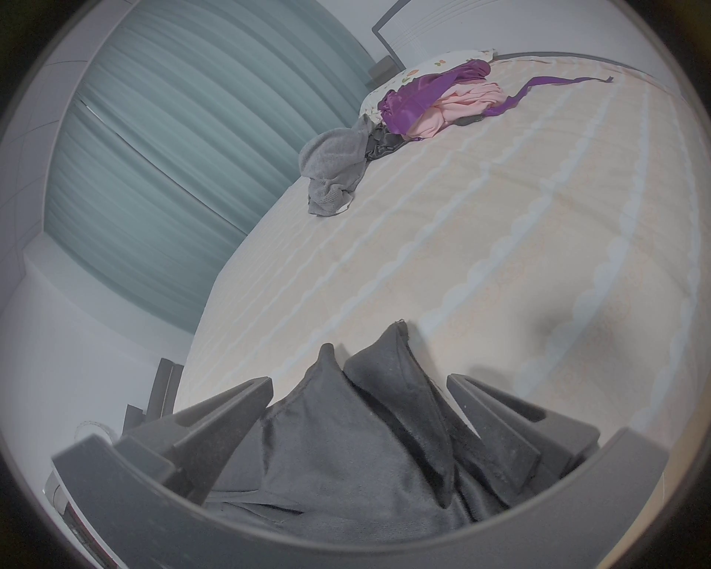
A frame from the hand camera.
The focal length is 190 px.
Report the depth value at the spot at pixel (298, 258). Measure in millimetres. 367
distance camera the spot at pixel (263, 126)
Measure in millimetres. 1032
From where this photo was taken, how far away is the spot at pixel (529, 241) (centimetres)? 11.6
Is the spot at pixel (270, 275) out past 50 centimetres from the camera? no
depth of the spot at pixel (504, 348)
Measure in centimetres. 10.0
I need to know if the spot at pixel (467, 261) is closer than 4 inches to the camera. no
